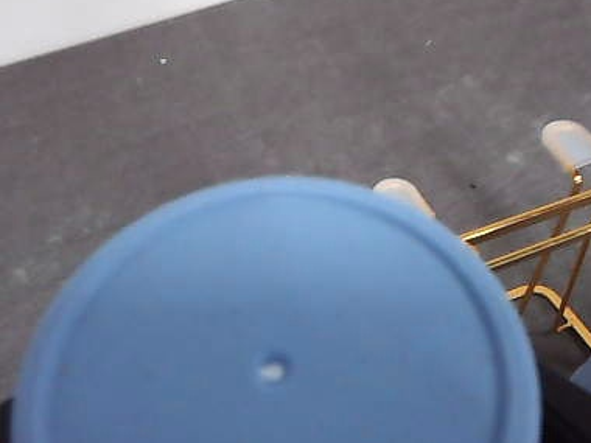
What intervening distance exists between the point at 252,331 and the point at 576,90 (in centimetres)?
50.8

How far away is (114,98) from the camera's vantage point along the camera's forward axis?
0.556 meters

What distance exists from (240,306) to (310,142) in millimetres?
434

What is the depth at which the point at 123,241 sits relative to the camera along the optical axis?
0.292ft

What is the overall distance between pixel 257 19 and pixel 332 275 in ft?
1.827

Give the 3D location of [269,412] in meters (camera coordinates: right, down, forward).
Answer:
(-0.003, 0.019, 0.072)

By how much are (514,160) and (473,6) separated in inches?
7.11

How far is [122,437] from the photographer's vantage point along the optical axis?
72 millimetres

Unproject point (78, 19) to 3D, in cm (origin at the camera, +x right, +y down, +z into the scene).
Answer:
(-17.9, -16.7, 58.2)

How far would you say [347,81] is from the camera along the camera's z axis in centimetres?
55.0

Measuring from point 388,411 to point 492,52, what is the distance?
534mm

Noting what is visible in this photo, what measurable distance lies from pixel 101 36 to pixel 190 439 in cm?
58.6

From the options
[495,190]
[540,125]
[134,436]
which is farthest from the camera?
[540,125]

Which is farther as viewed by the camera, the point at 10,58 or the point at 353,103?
the point at 10,58

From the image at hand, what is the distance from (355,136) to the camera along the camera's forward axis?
512 millimetres

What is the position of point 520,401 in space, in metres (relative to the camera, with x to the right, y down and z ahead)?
(0.023, 0.019, 0.073)

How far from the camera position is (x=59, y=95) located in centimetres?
56.3

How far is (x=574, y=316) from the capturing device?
40.7cm

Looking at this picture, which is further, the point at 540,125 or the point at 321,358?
the point at 540,125

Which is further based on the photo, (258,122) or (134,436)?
(258,122)

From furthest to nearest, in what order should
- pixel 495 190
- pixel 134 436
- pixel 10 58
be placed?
pixel 10 58 > pixel 495 190 > pixel 134 436

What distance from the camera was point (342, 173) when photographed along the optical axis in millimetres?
489

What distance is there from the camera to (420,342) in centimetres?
7.8
